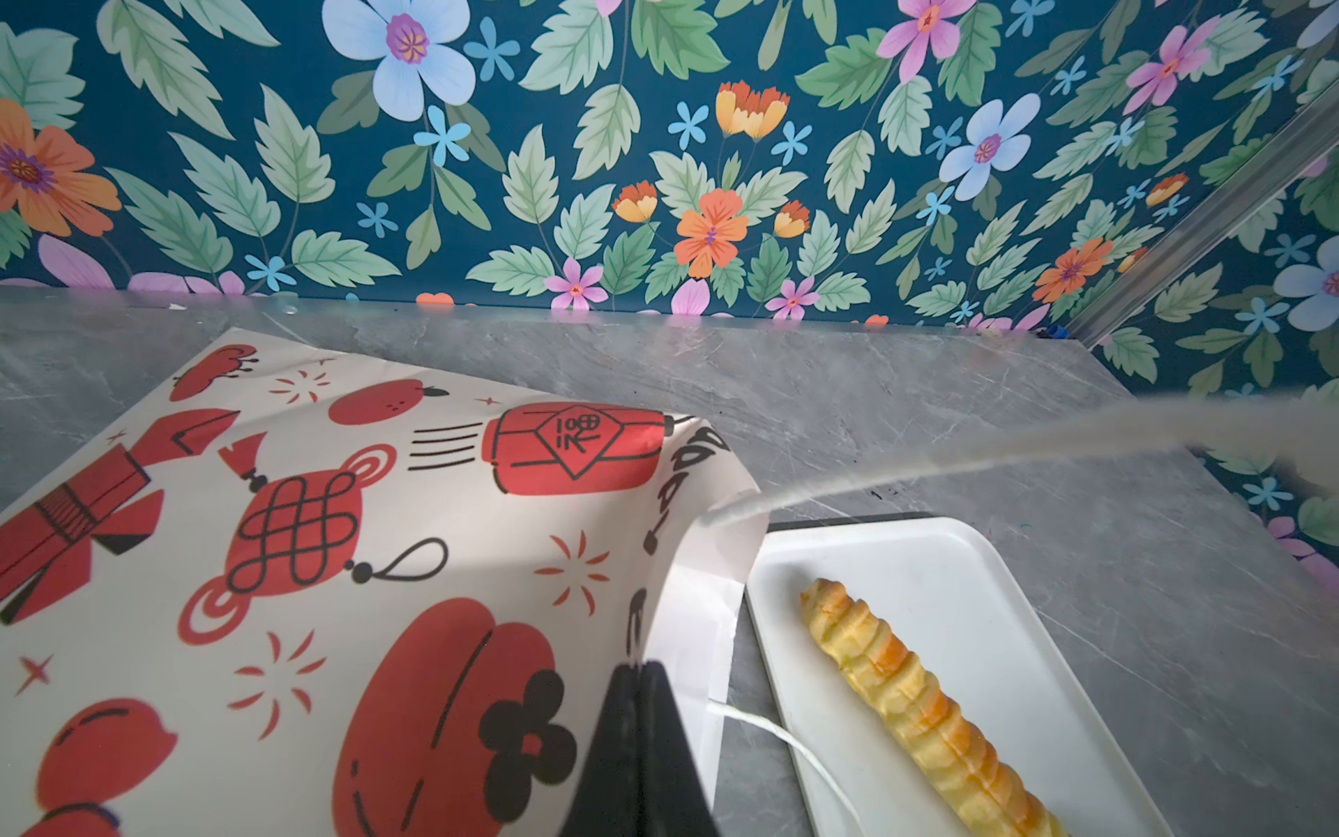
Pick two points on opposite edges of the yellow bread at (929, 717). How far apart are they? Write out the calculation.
Physical size ~ 3.5 cm
Opposite edges: (899, 743), (951, 699)
Apparent size = sqrt((951 - 899)**2 + (743 - 699)**2) = 68 px
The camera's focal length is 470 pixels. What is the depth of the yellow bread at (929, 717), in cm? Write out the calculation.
Distance = focal length * physical size / apparent size = 470 * 3.5 / 68 = 24.2 cm
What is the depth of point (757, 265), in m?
0.486
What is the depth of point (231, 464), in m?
0.216
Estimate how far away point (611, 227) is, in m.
0.422
